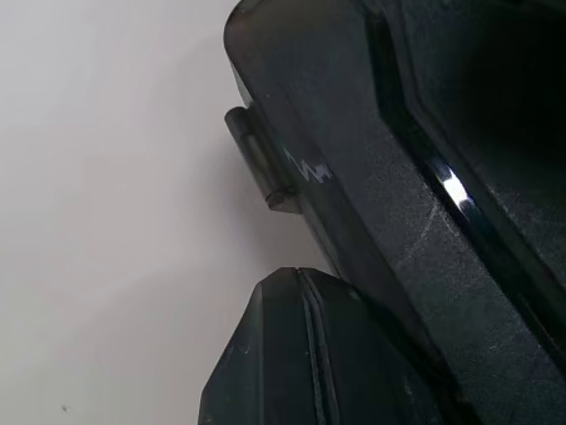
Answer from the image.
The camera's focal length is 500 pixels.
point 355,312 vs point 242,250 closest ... point 355,312
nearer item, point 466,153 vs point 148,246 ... point 466,153
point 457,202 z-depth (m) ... 0.078
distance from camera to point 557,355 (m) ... 0.068
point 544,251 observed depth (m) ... 0.074
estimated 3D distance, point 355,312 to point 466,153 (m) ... 0.031
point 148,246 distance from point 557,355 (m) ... 0.081
